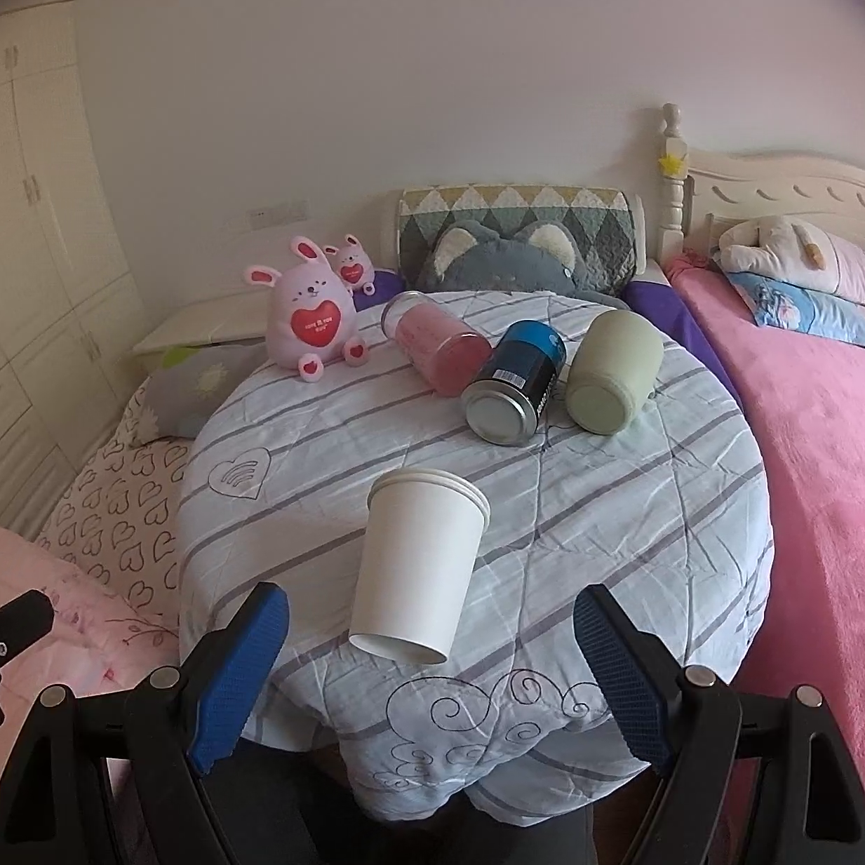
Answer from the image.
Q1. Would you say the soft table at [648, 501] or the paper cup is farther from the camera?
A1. the soft table

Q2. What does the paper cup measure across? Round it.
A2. approx. 0.06m

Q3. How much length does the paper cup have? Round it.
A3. approx. 0.11m

